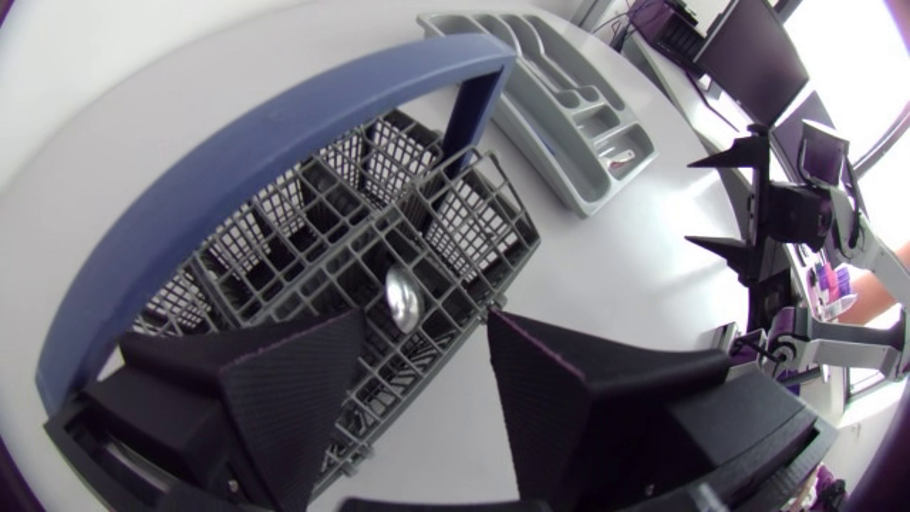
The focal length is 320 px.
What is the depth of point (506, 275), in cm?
17.2
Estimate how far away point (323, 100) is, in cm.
6.5
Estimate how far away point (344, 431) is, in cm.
11.3
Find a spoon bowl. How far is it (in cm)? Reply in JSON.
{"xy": [403, 297], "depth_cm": 14.0}
